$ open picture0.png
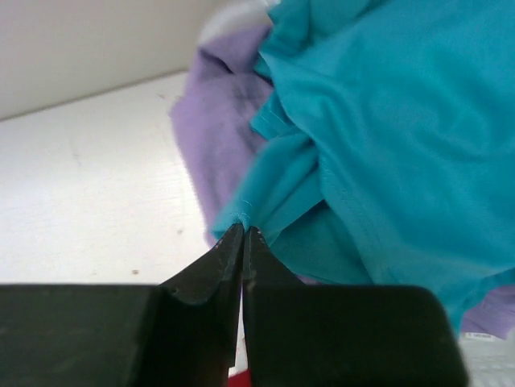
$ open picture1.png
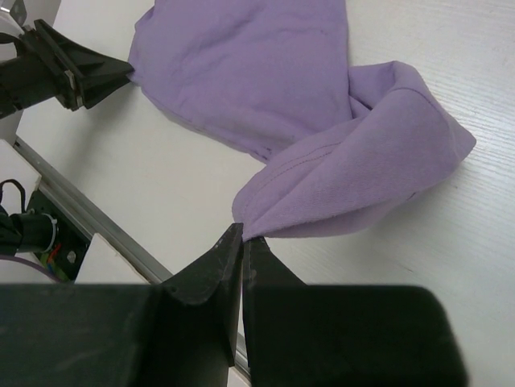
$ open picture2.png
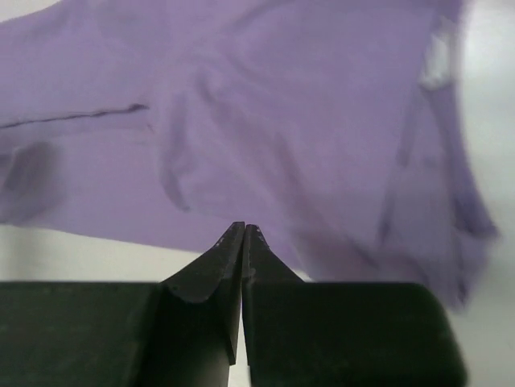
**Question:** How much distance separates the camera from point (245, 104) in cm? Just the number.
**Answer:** 23.4

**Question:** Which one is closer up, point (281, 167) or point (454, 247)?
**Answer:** point (454, 247)

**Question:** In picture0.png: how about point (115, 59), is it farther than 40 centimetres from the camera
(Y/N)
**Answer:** N

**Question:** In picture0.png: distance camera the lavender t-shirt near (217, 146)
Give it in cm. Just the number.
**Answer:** 21.1

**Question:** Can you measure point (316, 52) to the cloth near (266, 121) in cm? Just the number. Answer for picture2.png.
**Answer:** 5.7

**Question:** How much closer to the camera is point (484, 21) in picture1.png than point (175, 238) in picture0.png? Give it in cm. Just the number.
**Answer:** 9.1

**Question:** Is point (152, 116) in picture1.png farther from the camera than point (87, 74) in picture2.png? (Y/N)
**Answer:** Y

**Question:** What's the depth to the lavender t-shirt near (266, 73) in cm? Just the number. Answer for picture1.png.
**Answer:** 35.4

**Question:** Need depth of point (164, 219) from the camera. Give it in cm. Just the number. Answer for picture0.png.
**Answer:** 36.0

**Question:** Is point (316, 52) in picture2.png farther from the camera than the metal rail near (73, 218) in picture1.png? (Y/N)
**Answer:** N

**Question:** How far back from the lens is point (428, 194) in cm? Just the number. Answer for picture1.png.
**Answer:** 27.4

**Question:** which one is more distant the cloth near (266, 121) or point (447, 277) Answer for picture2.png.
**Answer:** cloth near (266, 121)

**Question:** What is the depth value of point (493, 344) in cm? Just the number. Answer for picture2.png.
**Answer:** 18.4

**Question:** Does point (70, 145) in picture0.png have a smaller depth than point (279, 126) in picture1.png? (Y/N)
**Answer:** N

